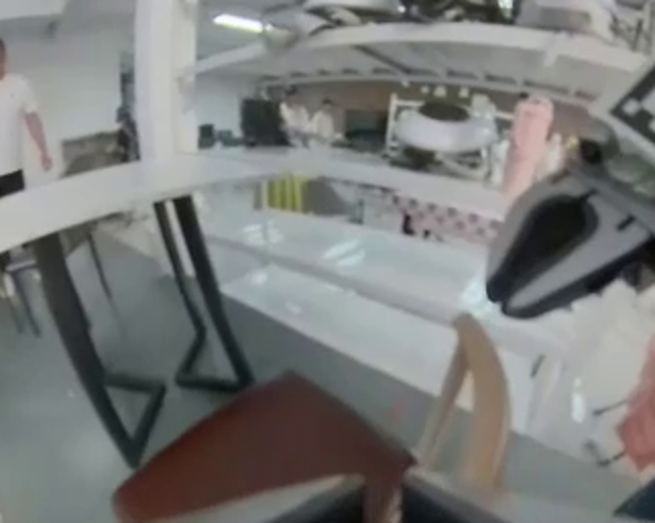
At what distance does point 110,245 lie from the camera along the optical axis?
8.213ft

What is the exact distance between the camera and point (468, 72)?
3.253 feet

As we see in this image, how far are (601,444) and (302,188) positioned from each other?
252.1cm

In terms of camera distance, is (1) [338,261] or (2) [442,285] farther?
(1) [338,261]

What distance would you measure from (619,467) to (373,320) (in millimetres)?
1426

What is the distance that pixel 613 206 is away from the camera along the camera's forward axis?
141 mm

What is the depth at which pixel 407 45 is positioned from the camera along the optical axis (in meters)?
0.800

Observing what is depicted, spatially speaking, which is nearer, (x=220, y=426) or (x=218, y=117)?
(x=220, y=426)

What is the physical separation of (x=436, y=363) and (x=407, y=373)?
0.576 ft

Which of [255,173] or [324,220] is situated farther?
[324,220]

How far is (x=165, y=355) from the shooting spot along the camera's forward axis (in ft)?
4.020

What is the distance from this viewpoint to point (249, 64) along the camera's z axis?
4.063 feet

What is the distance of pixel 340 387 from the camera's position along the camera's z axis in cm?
108.8

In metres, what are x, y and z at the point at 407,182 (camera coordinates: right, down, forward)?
(0.227, -0.235, 0.874)

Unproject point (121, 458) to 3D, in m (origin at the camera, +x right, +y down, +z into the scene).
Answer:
(-0.684, 0.580, 0.767)

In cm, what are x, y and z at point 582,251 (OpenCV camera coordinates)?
(14.9, -1.3, 14.6)

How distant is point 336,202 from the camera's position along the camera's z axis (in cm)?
233.1

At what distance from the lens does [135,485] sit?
14.87 inches

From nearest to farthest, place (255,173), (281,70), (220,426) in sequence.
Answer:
1. (220,426)
2. (255,173)
3. (281,70)

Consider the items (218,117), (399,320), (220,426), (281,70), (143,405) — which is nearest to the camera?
(220,426)

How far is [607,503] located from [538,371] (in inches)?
30.05

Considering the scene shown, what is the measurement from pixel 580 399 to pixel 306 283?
6.092ft

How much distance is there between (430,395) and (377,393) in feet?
0.680
